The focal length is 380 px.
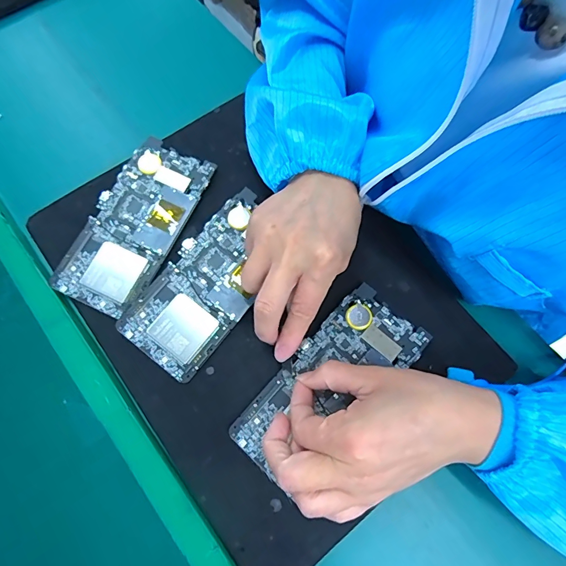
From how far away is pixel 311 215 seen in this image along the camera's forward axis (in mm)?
267

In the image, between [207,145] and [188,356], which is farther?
[207,145]

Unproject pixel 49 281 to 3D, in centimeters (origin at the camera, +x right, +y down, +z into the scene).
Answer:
(-18.6, -0.1, 30.5)

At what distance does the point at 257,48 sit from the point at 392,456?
830 mm

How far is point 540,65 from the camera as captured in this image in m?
0.193

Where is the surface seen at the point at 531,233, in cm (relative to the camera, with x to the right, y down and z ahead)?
(13.3, -2.6, 20.5)

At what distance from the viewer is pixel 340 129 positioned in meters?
0.276

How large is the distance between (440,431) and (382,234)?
0.163 m

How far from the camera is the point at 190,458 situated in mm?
271

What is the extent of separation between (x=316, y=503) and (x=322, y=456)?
0.091 feet

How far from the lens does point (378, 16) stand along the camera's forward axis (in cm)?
25.6

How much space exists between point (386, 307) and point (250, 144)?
175 millimetres

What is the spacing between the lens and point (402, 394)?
23.2cm

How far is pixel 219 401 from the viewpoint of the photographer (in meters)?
0.287

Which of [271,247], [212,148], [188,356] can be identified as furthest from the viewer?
[212,148]

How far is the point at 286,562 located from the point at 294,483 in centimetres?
7.0

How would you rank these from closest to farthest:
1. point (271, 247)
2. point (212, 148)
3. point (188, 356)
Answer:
1. point (271, 247)
2. point (188, 356)
3. point (212, 148)

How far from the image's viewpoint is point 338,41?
12.96 inches

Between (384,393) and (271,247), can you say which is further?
(271,247)

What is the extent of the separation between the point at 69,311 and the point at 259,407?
167 millimetres

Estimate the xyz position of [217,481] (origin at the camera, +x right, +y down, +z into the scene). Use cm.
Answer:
(-4.6, 13.9, 26.8)

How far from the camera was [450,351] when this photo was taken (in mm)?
306

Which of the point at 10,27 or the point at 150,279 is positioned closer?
the point at 150,279
